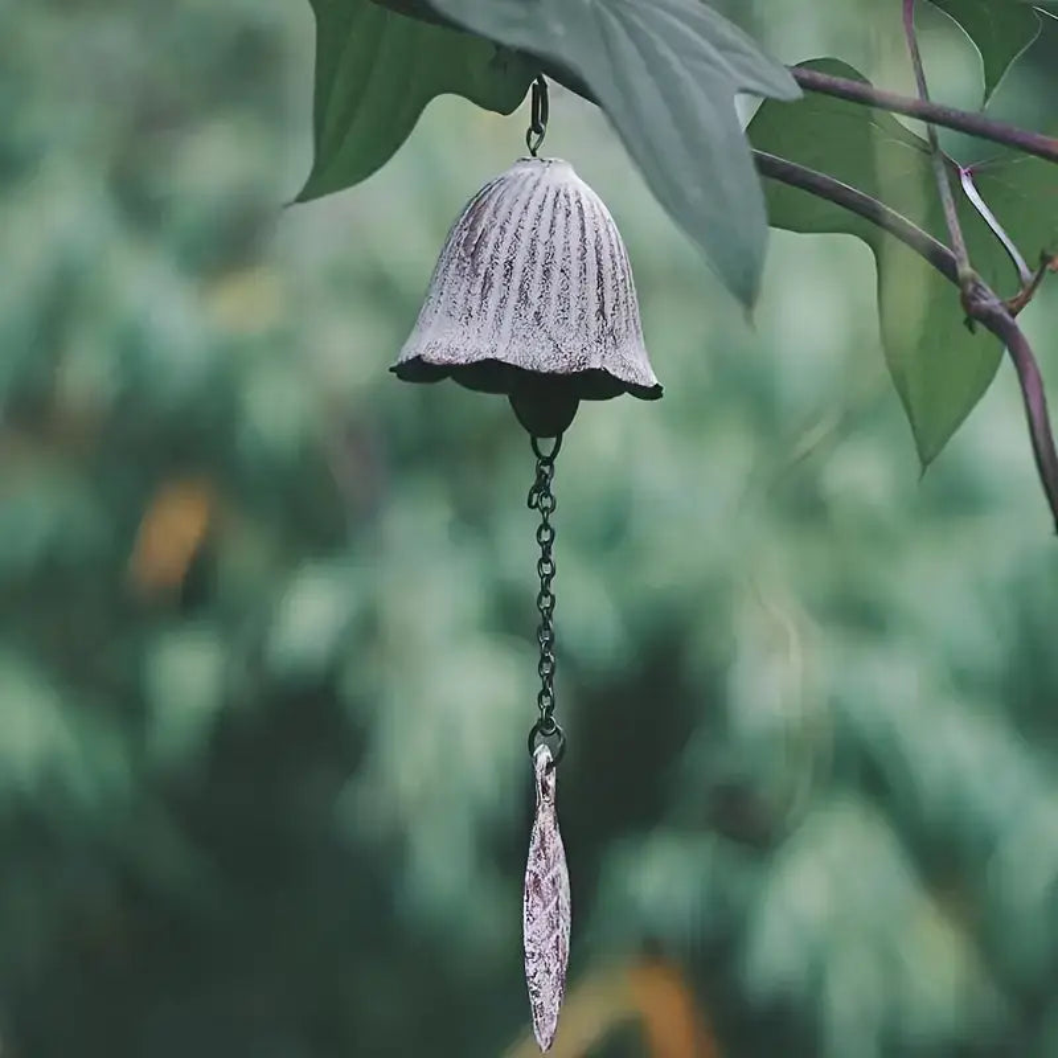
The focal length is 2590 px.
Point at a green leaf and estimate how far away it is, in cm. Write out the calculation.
Position in the image: (905, 278)
Edge pixels: (806, 64), (968, 413)
Apparent size = sqrt((968 - 806)**2 + (413 - 64)**2) = 385 px
True size ~ 9.0 cm
Distance from the camera = focal length * true size / apparent size = 2590 * 9.0 / 385 = 60.5 cm
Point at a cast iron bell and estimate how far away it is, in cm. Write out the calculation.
Position in the image: (534, 300)
Edge pixels: (524, 158), (545, 435)
Apparent size = sqrt((545 - 524)**2 + (435 - 158)**2) = 278 px
True size ~ 6.3 cm
Distance from the camera = focal length * true size / apparent size = 2590 * 6.3 / 278 = 58.7 cm
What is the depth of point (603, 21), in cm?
45.5
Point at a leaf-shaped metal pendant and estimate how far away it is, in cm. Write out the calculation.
Position in the image: (546, 906)
Edge pixels: (544, 745), (546, 1049)
Apparent size = sqrt((546 - 544)**2 + (1049 - 745)**2) = 304 px
True size ~ 6.8 cm
Distance from the camera = focal length * true size / apparent size = 2590 * 6.8 / 304 = 57.9 cm
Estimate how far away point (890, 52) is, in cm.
68.8
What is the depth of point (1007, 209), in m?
0.606
